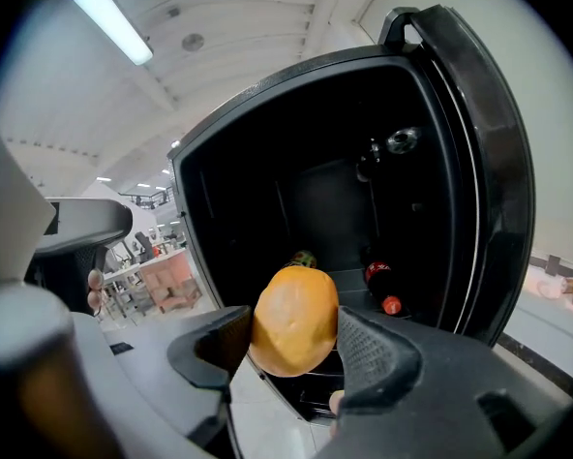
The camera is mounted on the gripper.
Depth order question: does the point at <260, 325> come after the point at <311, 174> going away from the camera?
No.
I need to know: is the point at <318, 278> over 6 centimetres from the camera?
Yes.
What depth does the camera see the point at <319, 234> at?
46.8 centimetres.
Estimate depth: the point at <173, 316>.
163.5 centimetres.
